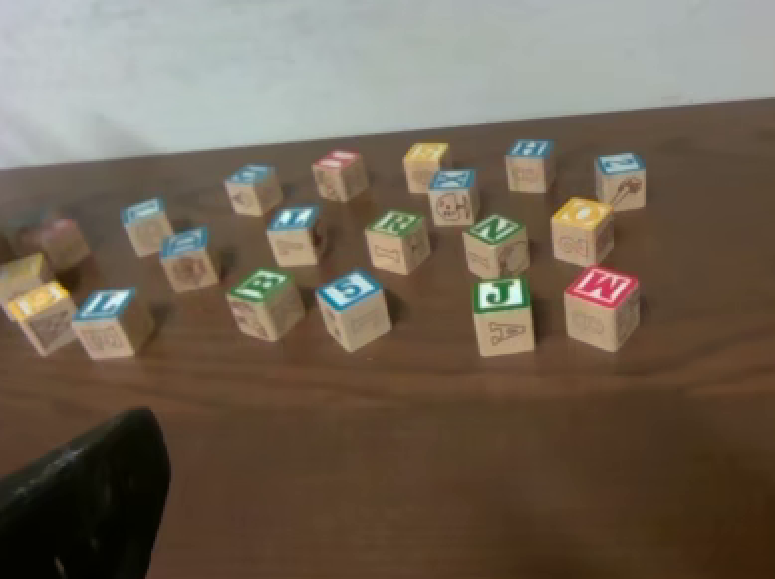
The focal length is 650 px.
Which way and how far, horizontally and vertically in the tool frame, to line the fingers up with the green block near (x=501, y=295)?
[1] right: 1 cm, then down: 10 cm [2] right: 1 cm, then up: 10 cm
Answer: [1] right: 1 cm, then down: 10 cm
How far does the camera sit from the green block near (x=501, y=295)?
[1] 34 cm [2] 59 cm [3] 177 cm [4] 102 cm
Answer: [1] 34 cm
